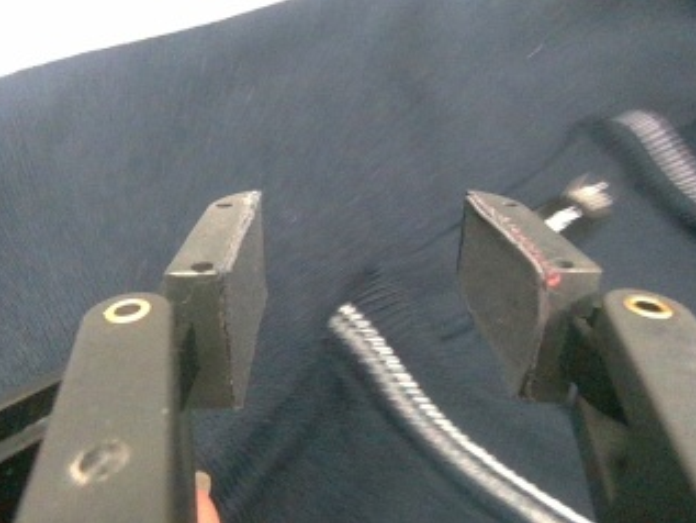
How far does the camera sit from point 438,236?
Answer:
174 mm
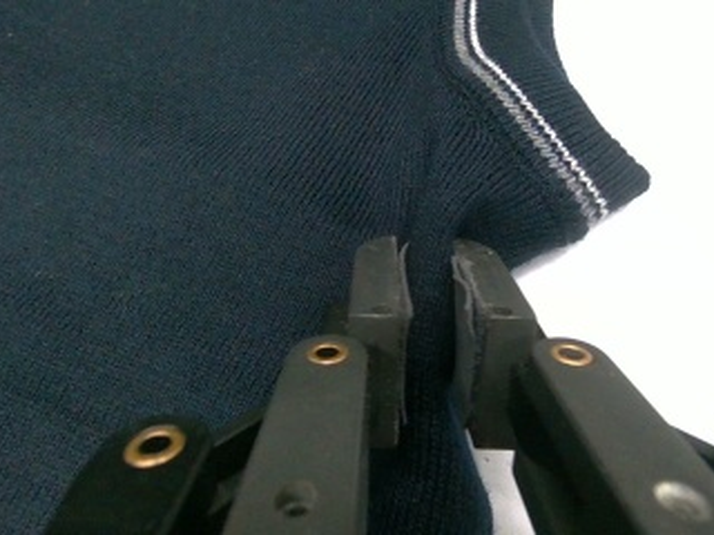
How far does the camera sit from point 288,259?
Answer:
120 mm
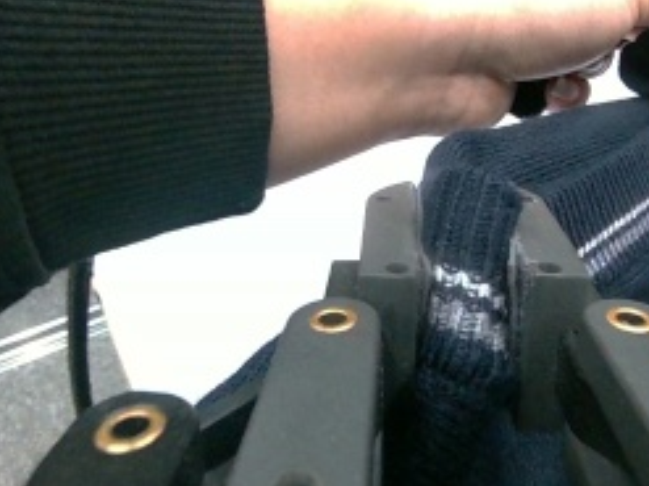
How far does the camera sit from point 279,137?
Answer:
139 mm
